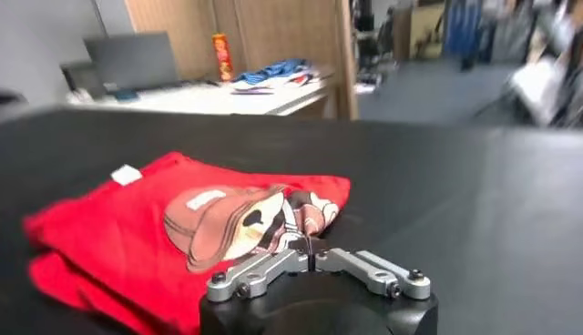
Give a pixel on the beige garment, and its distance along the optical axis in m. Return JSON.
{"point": null, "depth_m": null}
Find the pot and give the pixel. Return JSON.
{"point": null}
I want to know how far the T-shirt seen at [118, 228] is from the camera. (in m) Return JSON.
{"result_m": 0.25}
